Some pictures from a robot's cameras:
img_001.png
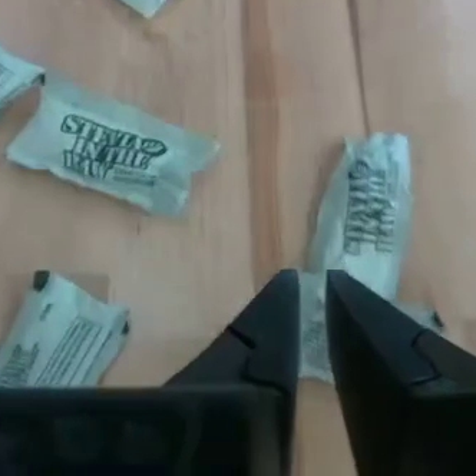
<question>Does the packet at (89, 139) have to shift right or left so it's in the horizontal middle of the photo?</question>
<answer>Right</answer>
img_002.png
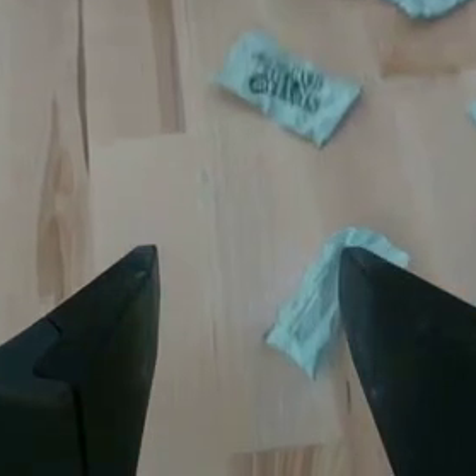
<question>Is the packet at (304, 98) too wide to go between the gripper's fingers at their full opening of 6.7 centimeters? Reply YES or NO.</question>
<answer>NO</answer>
